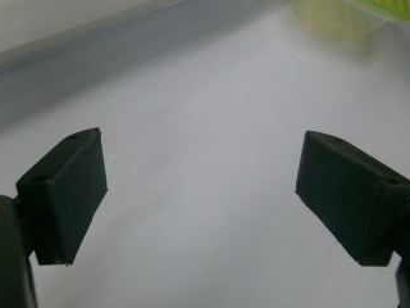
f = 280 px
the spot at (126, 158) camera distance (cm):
18.3
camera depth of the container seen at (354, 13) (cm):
34.4
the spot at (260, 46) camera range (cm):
27.0
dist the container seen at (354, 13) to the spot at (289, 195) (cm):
26.1
